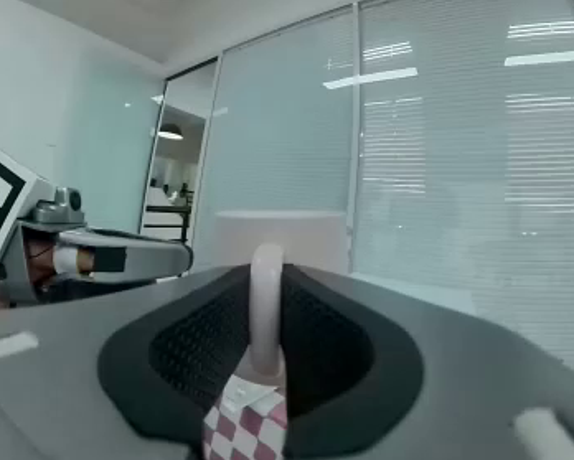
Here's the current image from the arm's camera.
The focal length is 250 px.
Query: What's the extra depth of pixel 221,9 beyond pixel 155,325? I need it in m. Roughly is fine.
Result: 1.8 m
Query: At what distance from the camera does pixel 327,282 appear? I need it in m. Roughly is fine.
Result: 0.1 m
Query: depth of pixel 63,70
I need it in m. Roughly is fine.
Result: 1.6 m
